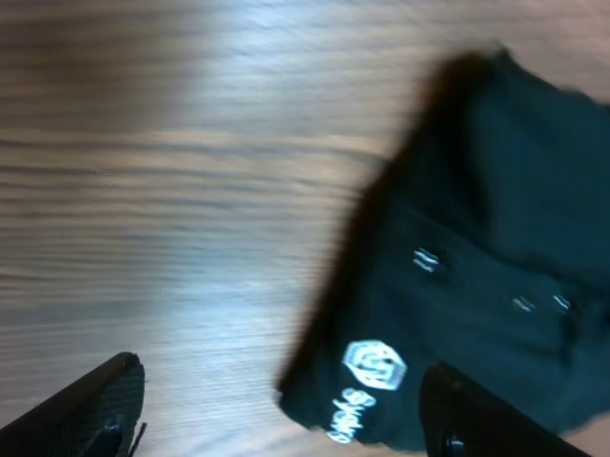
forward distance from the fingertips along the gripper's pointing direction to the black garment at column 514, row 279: 0.071 metres
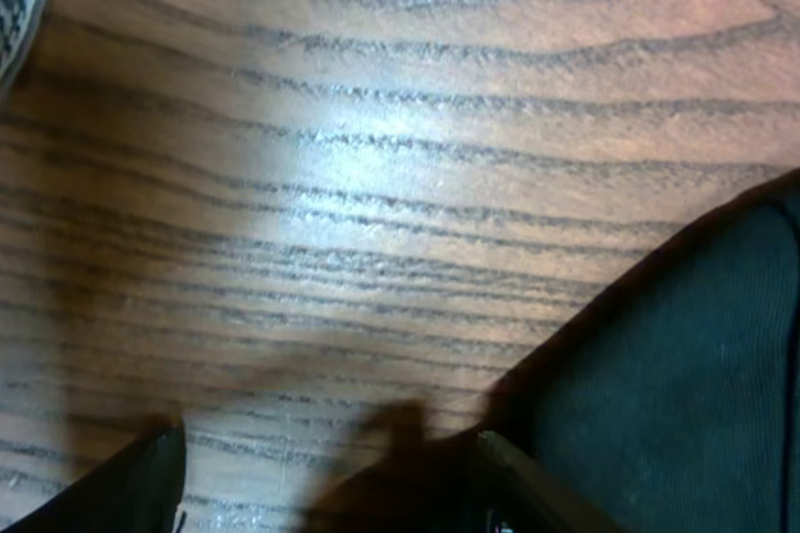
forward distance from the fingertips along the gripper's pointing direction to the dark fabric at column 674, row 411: 0.008 metres
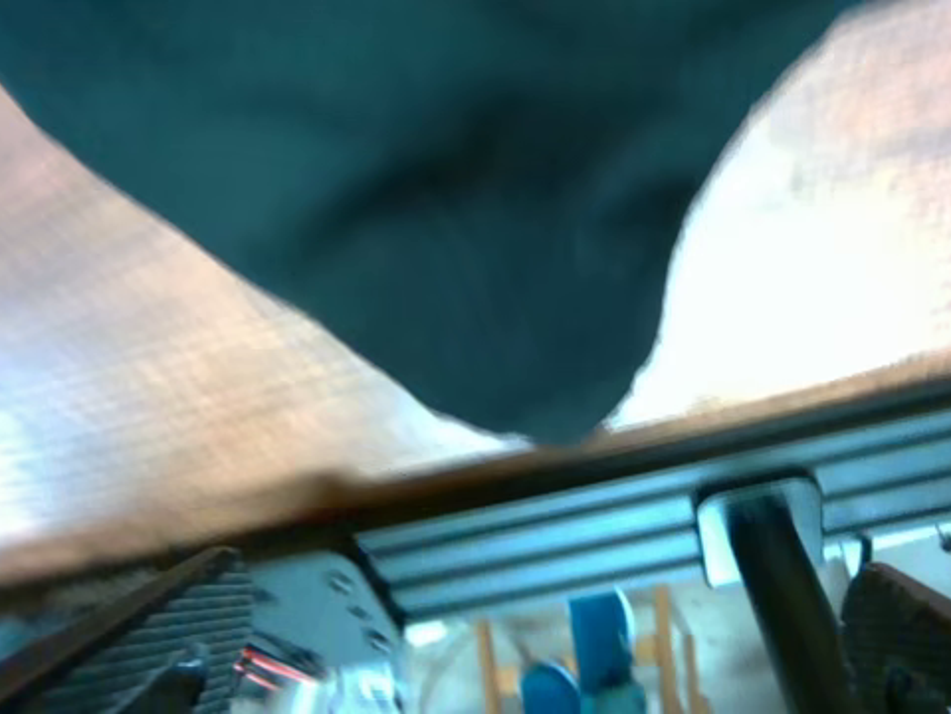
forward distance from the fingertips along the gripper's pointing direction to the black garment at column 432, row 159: 0.118 metres
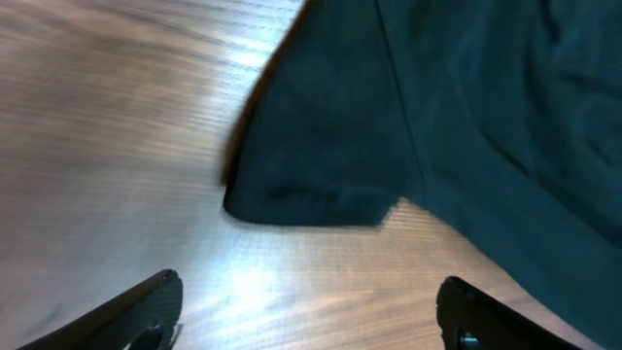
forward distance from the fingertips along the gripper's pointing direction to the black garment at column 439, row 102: 0.137 metres
